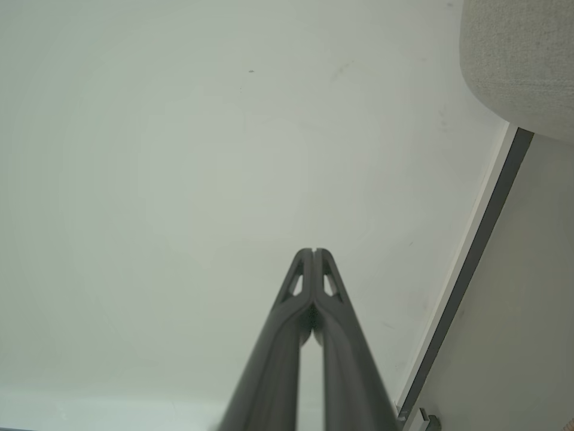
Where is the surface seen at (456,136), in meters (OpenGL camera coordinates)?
(0.353, 0.167, -0.589)

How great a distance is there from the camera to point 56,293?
780mm

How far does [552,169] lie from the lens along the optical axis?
0.529 meters

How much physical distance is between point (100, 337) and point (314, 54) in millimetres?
912

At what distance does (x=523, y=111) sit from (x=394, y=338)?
0.757m

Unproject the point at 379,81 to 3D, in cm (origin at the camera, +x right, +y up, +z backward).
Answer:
(17.4, 25.3, -55.4)

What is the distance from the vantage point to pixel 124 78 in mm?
573

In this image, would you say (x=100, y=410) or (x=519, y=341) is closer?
(x=519, y=341)

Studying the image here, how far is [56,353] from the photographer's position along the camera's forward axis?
87.7 centimetres

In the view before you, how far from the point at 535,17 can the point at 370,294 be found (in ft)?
2.218

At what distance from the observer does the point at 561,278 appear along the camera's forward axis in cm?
47.8

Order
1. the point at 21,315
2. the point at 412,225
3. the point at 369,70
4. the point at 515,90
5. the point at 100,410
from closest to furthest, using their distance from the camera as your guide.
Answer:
1. the point at 515,90
2. the point at 369,70
3. the point at 412,225
4. the point at 21,315
5. the point at 100,410

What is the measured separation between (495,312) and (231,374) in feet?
2.570

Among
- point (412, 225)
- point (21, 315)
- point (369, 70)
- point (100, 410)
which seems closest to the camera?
point (369, 70)

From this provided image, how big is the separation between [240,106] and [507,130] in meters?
0.544

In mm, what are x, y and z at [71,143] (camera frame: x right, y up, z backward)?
(-423, 141, -623)

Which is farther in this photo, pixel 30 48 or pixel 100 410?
pixel 100 410

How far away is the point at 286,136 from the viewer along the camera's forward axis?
0.606 metres

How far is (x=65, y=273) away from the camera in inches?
29.64

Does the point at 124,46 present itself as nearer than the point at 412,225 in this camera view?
Yes

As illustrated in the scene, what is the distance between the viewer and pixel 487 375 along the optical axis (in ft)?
2.080

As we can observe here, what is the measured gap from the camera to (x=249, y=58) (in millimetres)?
552

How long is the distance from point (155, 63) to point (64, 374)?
961mm
